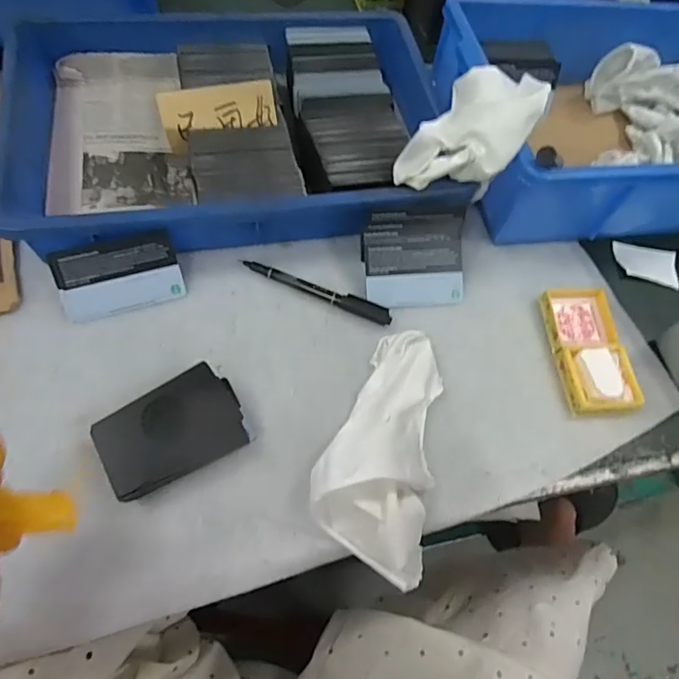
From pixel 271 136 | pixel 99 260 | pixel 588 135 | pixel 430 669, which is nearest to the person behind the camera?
pixel 99 260

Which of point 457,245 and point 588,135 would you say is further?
point 588,135

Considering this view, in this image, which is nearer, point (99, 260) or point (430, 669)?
point (99, 260)

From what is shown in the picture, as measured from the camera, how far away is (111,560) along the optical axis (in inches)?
12.57

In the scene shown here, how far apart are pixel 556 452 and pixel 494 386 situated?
0.066 meters

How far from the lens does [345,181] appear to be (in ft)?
1.352

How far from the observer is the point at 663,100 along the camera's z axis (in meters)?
0.564

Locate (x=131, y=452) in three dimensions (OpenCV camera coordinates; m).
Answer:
(-0.134, 0.073, 0.327)

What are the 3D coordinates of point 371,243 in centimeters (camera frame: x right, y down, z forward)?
(2.6, -7.9, 41.7)

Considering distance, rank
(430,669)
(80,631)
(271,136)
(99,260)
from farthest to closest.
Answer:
(430,669) > (271,136) > (99,260) > (80,631)

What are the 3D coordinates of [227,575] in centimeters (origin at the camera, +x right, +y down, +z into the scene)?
(-7.1, 15.0, 32.3)

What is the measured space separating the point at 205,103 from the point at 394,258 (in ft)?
0.653

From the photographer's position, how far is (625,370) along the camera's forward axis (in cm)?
40.8

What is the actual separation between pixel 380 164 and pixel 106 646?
17.33 inches

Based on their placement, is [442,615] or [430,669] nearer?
[430,669]

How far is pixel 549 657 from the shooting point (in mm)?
491

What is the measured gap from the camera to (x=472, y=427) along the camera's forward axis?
1.260ft

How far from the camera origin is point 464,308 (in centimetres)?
43.6

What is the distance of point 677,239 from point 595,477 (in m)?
0.279

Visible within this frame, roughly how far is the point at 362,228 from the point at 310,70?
0.182 metres

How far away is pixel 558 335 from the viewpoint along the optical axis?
0.429m

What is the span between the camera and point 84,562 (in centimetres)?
31.5

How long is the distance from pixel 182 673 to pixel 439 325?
0.370m
